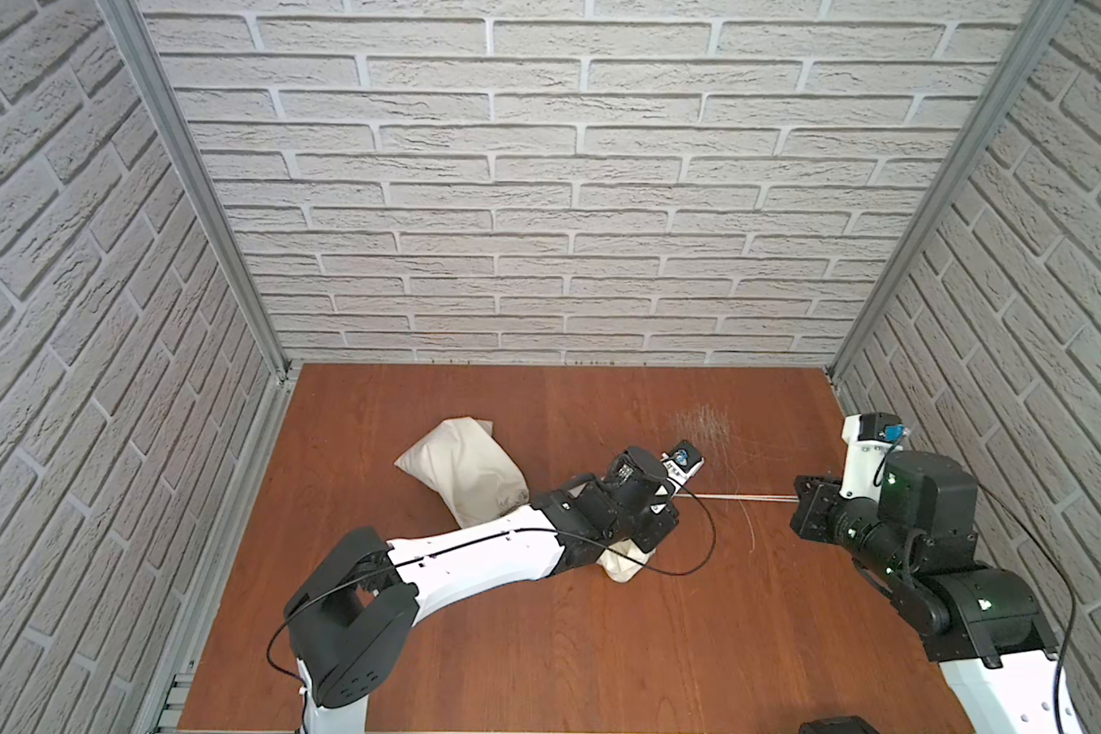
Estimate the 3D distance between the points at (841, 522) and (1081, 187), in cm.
54.2
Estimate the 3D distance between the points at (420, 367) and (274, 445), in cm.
32.2
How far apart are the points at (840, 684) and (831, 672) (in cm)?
1.8
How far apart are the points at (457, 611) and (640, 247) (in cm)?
69.5
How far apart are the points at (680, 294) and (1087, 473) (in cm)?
64.8
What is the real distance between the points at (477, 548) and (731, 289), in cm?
81.6
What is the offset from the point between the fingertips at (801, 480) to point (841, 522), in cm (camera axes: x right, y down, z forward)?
-1.4, 3.2, -11.7
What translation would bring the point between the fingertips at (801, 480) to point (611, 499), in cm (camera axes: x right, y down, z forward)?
-24.0, 1.4, -6.8
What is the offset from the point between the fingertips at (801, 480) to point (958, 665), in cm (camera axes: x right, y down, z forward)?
0.1, 11.7, -26.1
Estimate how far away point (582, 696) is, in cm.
82.7
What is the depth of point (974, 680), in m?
0.440
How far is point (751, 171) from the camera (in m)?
0.943
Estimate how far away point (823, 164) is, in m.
0.934
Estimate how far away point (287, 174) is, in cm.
94.7
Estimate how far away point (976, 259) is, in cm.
89.3
